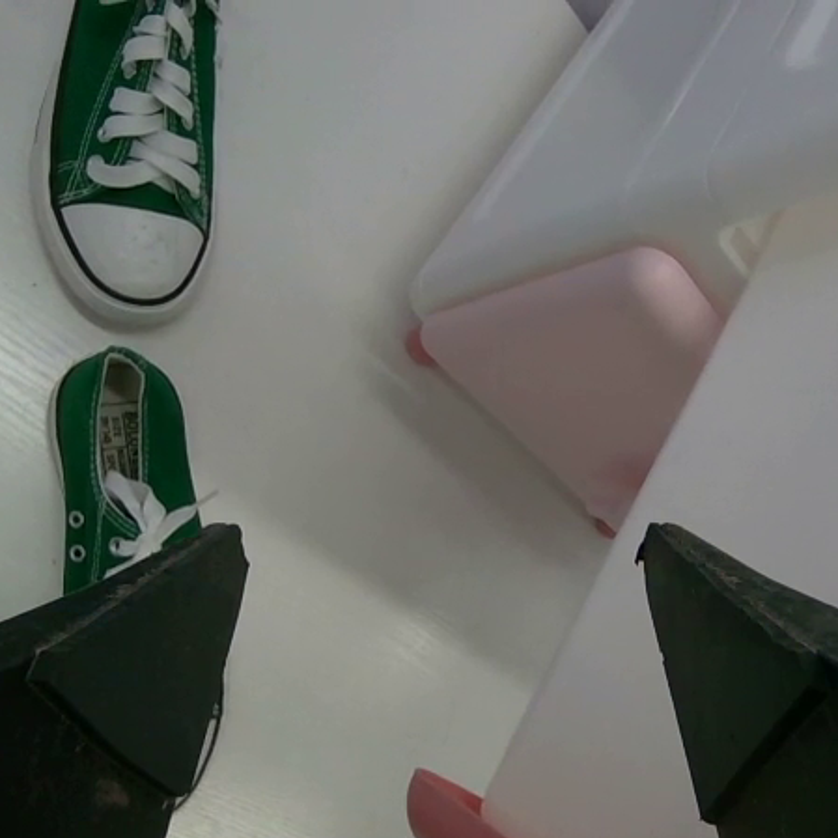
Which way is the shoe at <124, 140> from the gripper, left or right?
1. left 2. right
1

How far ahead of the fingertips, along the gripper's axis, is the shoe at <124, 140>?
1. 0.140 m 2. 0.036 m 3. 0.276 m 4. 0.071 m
3

